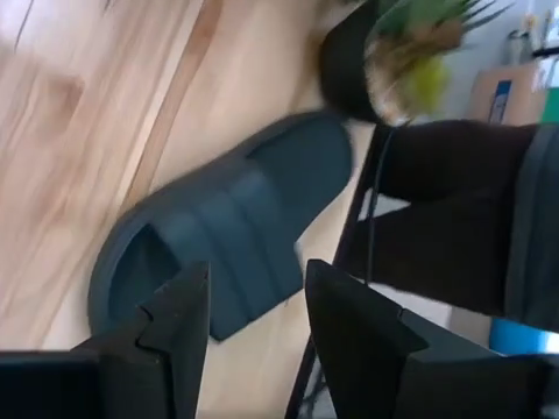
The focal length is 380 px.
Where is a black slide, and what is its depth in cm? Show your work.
Pixel: (226, 219)
Endpoints: (187, 174), (267, 311)
Apparent size = √((267 − 187)² + (311 − 174)²) = 159 px
True size ≈ 9.6 cm
Distance from the camera = focal length × true size ÷ apparent size = 380 × 9.6 ÷ 159 = 22.9 cm
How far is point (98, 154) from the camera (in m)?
0.210
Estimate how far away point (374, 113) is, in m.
0.289
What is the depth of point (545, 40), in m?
2.800
